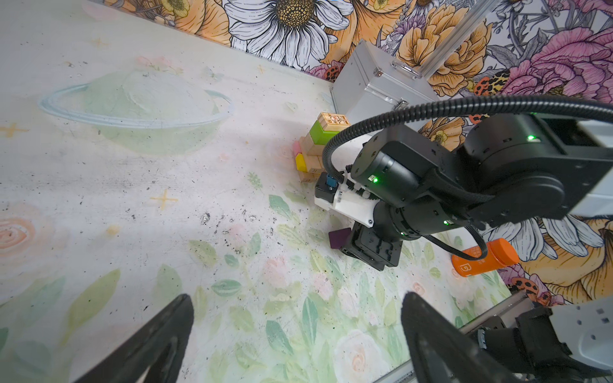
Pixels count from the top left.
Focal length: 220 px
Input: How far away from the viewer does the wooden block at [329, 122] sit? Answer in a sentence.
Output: The camera sees the wooden block at [329, 122] at a depth of 37.1 centimeters.
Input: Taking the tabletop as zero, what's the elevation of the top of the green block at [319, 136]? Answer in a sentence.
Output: Measured up from the tabletop, the highest point of the green block at [319, 136] is at 9.8 centimeters.
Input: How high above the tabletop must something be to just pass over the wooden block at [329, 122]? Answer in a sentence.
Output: The top of the wooden block at [329, 122] is 11.9 centimeters above the tabletop.
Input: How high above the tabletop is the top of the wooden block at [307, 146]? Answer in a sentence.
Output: The top of the wooden block at [307, 146] is 6.5 centimeters above the tabletop.
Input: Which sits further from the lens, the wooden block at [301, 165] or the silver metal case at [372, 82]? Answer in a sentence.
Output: Comparing the wooden block at [301, 165] and the silver metal case at [372, 82], the more distant object is the silver metal case.
